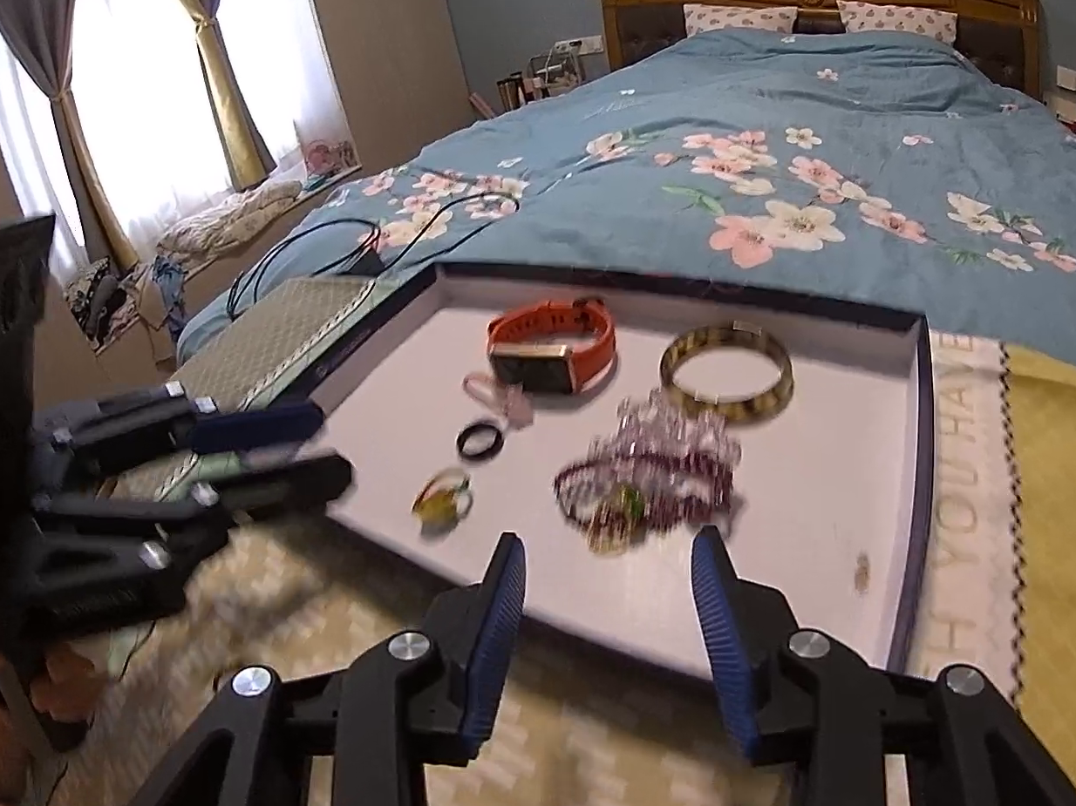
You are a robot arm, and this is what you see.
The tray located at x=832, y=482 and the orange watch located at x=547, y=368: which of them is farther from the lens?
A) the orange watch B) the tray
A)
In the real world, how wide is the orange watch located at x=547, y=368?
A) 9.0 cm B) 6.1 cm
B)
